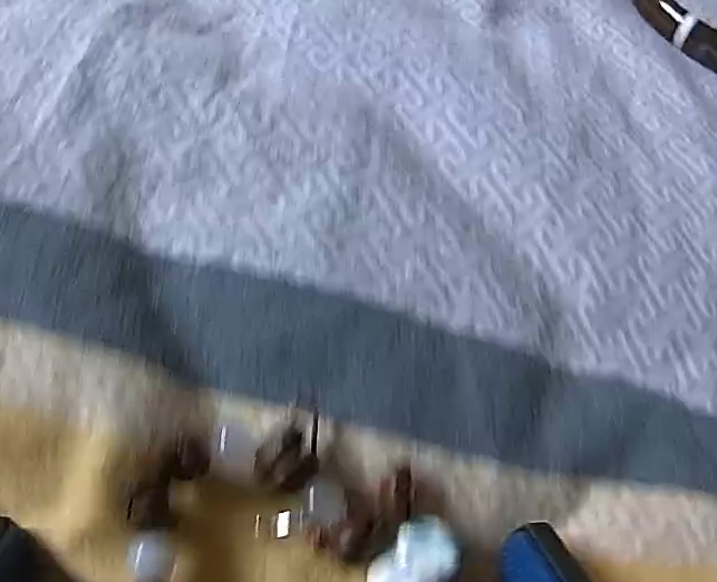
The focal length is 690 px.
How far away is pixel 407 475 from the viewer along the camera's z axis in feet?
0.363

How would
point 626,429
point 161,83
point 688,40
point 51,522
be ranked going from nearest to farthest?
point 51,522 < point 626,429 < point 161,83 < point 688,40

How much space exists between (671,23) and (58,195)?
0.185 meters

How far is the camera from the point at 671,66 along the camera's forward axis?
0.183m

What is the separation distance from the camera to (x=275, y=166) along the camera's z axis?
0.453 feet

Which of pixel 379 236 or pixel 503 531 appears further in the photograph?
pixel 379 236

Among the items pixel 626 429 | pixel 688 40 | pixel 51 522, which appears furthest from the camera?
pixel 688 40

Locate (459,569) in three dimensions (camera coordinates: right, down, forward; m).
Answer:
(0.017, 0.044, 0.104)

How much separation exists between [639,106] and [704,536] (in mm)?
110

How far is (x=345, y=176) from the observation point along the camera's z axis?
140mm

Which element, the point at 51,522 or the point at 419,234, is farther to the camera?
the point at 419,234

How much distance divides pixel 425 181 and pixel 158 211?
2.17 inches

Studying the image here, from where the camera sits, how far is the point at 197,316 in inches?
4.64

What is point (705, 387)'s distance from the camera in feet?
0.429

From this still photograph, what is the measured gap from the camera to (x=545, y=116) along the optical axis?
161 millimetres

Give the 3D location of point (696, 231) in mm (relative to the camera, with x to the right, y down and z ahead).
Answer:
(81, -15, 150)

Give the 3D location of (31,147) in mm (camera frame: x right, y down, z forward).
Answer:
(-67, -31, 129)

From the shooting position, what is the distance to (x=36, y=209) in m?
0.121

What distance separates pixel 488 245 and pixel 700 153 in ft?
0.249

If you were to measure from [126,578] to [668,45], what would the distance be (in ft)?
0.664

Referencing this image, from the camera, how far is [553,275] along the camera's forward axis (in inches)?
5.39

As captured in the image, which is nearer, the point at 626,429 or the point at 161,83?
the point at 626,429

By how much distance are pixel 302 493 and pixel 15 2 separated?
14.4 cm
